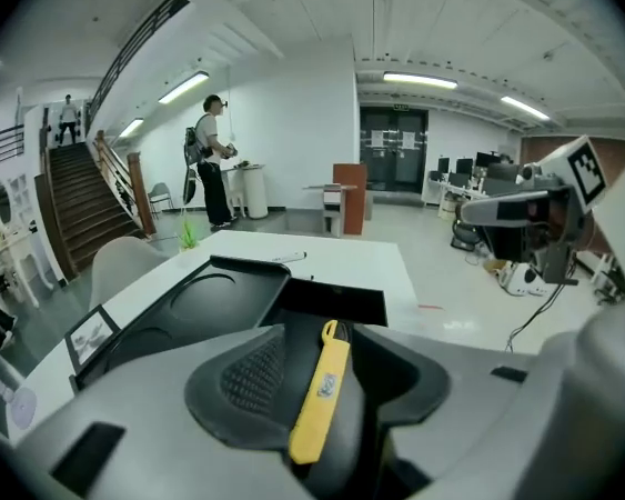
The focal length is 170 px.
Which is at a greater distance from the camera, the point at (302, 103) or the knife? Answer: The point at (302, 103).
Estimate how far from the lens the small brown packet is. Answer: I can't tell, because I don't see any small brown packet.
